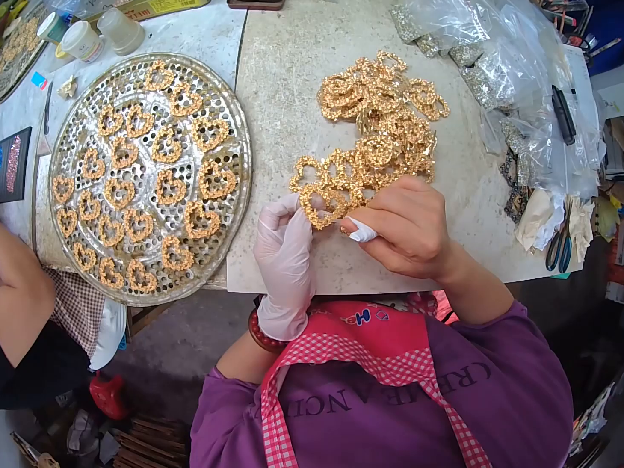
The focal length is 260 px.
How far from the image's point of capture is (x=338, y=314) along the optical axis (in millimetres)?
350

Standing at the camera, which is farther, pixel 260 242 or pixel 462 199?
pixel 462 199

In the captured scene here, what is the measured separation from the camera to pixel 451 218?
1.118 feet

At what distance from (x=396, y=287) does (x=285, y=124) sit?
0.846ft

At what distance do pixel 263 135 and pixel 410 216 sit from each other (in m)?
0.203

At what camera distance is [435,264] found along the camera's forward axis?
0.221 m

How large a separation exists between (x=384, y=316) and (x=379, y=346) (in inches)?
1.71

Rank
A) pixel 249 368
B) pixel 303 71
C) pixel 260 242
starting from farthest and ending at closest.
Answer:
1. pixel 249 368
2. pixel 303 71
3. pixel 260 242

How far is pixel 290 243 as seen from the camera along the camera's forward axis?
256mm

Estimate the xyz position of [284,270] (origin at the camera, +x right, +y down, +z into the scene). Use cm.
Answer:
(-2.7, 3.6, 25.7)

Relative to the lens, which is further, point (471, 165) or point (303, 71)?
point (471, 165)

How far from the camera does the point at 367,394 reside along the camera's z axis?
212 millimetres

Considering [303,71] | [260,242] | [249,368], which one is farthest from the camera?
[249,368]

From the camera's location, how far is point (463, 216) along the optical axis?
342 millimetres

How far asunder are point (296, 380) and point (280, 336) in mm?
57

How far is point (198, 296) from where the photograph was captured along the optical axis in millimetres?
1078

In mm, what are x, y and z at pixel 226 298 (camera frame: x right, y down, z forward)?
(-380, 288, 1108)

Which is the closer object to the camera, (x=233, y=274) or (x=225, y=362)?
(x=233, y=274)

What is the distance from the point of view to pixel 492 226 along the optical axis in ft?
1.141

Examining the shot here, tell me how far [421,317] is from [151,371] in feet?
4.641

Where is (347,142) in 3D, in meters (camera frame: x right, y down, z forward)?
(0.046, -0.115, 0.316)

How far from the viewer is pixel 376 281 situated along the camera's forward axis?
0.338 metres

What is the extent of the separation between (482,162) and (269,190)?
0.322 meters
